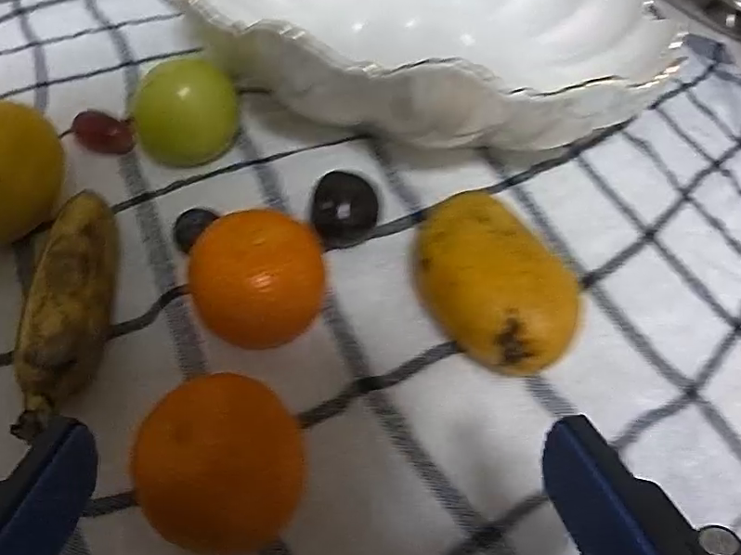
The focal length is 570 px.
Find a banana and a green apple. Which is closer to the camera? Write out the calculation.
Banana: at (65, 297), depth ≈ 17.0 cm
Green apple: at (186, 111), depth ≈ 22.8 cm
Depths: 17.0 < 22.8
Closer: banana
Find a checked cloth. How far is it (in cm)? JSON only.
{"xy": [636, 325], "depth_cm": 20.0}
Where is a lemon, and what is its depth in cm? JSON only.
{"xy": [0, 172], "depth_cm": 18.6}
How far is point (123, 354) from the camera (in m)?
0.184
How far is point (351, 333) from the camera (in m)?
0.195
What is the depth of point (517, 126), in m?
0.215
